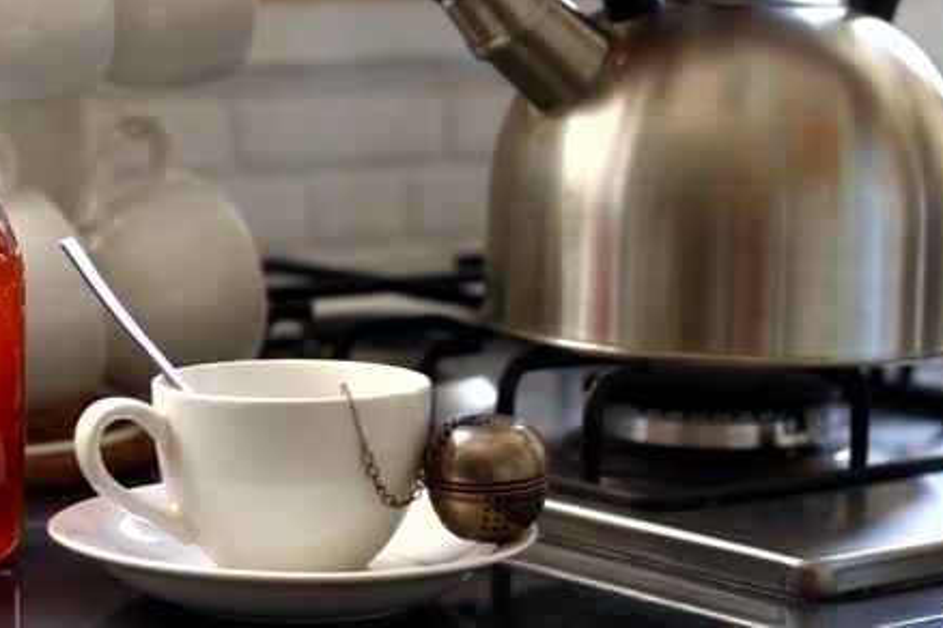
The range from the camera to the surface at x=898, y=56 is 1.34 m.
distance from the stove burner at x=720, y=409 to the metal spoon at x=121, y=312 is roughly 0.32 m
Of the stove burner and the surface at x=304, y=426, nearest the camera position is the surface at x=304, y=426.
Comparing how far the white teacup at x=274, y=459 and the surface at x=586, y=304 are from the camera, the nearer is the white teacup at x=274, y=459.
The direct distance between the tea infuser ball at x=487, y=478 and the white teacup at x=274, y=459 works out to 0.07 m.
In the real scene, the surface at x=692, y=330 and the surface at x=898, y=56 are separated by 0.15 m, point to point.
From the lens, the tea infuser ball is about 1.09 m away.
